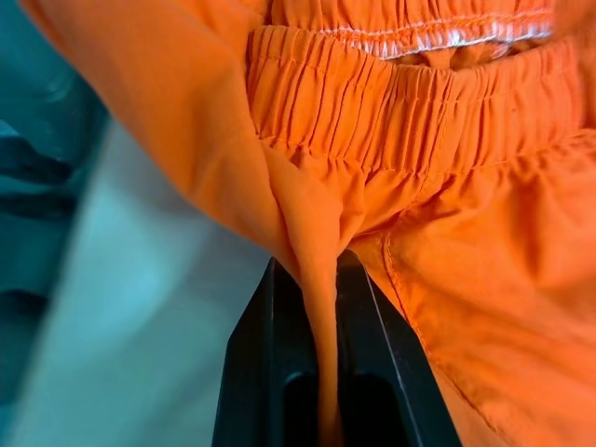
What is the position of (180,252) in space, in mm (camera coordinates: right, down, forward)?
(-30, 8, 98)

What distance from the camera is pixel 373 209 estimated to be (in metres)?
0.089

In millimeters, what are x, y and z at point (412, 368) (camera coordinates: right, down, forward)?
(19, 23, 58)

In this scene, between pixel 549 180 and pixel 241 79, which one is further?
pixel 549 180

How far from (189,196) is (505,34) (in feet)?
0.311

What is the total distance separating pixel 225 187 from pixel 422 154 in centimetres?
5.1

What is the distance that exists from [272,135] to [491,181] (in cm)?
5.9

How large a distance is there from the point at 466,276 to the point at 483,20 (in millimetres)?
69

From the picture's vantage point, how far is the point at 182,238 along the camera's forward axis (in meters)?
0.097

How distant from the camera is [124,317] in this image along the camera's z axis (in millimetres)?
93

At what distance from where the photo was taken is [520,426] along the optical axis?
93 millimetres

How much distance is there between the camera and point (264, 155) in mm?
68

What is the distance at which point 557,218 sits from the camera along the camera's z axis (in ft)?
0.316

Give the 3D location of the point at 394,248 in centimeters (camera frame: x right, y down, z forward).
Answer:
(2.5, 0.6, 9.2)

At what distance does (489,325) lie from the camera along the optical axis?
3.80 inches

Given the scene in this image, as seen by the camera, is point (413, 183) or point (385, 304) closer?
point (385, 304)

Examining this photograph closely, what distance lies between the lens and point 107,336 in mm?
93

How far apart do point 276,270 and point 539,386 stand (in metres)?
0.082

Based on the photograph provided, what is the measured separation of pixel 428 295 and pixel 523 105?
56 millimetres

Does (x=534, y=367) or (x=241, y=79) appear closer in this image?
(x=241, y=79)

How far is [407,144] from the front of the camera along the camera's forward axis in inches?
3.52
